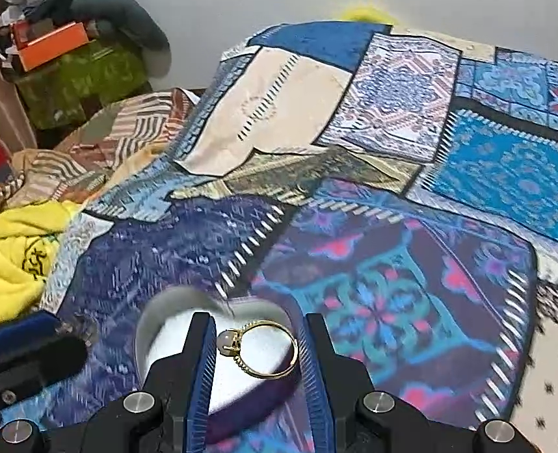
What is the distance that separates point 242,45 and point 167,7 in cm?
108.1

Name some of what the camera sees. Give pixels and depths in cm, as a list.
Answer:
- blue patchwork cover (525, 162): 47.7 cm

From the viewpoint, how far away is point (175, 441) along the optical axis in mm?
69

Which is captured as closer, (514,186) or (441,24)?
(514,186)

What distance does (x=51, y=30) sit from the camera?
124.7cm

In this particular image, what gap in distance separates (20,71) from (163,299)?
5.388 feet

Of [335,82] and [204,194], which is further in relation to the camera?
[335,82]

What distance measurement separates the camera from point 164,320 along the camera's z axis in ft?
0.822

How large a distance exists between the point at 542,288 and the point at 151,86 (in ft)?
6.238

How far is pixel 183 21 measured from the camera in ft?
4.983

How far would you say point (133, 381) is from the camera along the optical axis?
0.239 m

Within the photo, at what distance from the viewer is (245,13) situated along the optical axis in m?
1.412

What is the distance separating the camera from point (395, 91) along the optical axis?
60.2 centimetres

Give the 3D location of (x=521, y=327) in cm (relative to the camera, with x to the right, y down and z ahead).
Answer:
(15.6, 6.3, 21.8)

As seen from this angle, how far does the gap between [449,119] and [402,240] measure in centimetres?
34.1

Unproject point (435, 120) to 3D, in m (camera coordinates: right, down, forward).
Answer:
(0.230, -0.154, 0.542)

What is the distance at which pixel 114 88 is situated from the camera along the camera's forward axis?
60.31 inches

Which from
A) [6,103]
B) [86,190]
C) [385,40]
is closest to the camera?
[385,40]
